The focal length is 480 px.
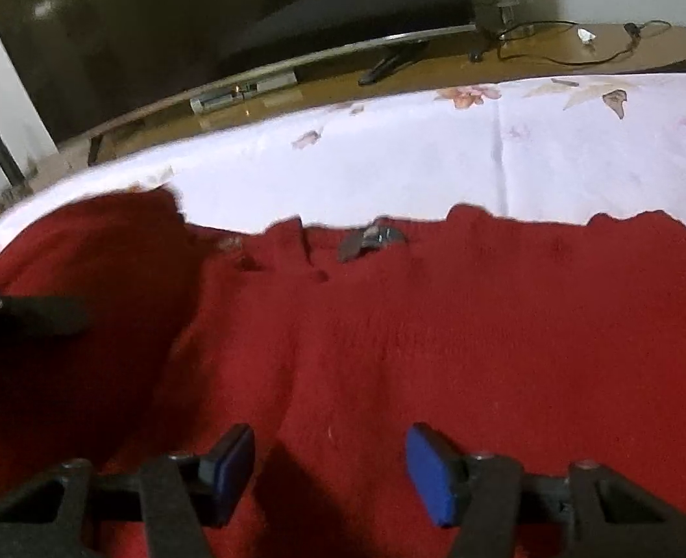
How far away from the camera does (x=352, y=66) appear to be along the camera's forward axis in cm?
95.5

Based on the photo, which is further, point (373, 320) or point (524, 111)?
point (524, 111)

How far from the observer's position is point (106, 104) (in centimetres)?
112.2

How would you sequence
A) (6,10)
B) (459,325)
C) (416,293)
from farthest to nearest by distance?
(6,10), (416,293), (459,325)

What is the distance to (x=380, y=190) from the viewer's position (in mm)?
356

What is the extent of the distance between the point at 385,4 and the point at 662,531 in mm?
962

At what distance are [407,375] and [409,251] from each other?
8.3 cm

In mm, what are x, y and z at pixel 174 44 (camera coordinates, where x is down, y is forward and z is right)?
(-549, 978, -381)

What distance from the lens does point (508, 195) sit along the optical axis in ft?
1.002

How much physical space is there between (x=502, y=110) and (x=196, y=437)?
386 millimetres

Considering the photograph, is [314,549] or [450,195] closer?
[314,549]

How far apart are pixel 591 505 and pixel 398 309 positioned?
142 mm

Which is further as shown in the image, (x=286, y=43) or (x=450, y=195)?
(x=286, y=43)

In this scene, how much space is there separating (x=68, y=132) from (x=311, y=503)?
1429 millimetres

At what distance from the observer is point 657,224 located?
196mm

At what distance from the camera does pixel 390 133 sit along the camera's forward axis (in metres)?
0.435

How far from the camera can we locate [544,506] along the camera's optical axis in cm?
8.1

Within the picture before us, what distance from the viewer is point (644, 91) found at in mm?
379

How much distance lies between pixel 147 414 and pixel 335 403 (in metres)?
0.081

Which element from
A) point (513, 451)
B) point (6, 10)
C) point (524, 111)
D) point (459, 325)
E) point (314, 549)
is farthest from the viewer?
point (6, 10)

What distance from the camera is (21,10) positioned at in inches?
37.41

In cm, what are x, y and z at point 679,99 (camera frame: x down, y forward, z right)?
(-17.8, 35.5, 31.7)

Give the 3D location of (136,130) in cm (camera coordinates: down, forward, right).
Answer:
(-41.2, 118.5, -55.3)
